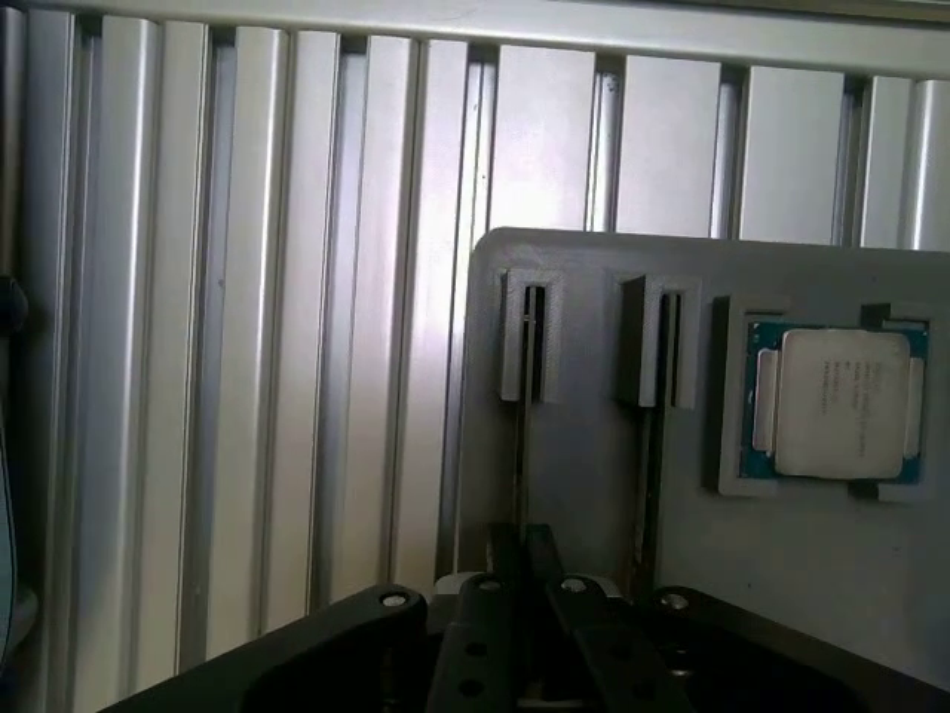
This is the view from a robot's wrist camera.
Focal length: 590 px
Would you mind estimating how wide the square silver processor is in inches?
Answer:
About 1.5 inches
Give me the depth of the grey holder. Answer in inches.
Answer:
About 6.9 inches
depth from camera for the square silver processor
Answer in inches.
Answer:
About 6.4 inches
What's the camera's distance to the ram in inches?
Answer:
About 6.8 inches
